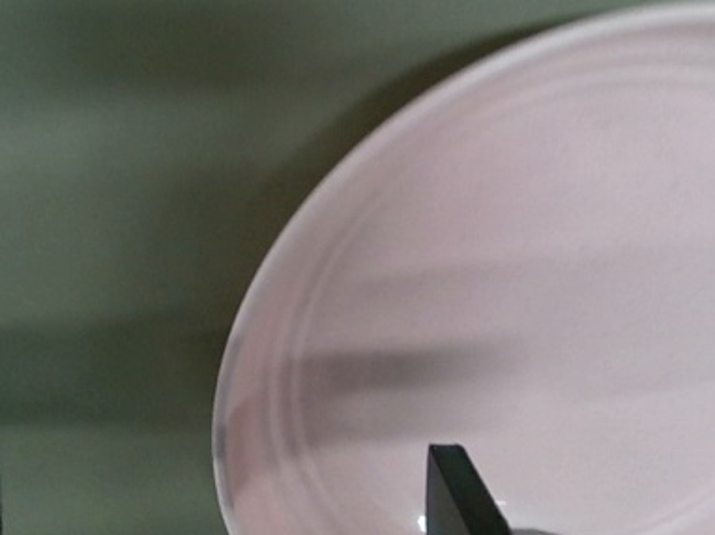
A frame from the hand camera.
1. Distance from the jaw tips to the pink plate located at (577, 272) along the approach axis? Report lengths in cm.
1.7 cm.
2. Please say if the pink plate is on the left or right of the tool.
Looks like right.
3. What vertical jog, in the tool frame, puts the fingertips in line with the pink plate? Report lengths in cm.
Roughly 4.0 cm up.
